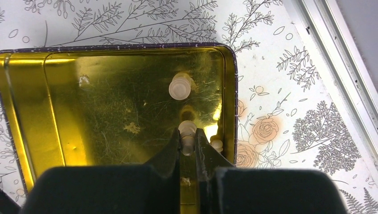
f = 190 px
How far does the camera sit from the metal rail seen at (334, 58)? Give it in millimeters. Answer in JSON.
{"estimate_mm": 200}
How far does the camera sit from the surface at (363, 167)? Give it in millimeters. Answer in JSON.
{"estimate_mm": 213}
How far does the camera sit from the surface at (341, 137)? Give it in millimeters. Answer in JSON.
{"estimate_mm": 203}
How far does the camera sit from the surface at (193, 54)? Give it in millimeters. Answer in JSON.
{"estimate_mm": 164}
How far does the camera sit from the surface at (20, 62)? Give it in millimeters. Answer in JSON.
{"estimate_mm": 140}
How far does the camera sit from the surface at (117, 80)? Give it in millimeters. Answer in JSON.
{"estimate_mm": 180}
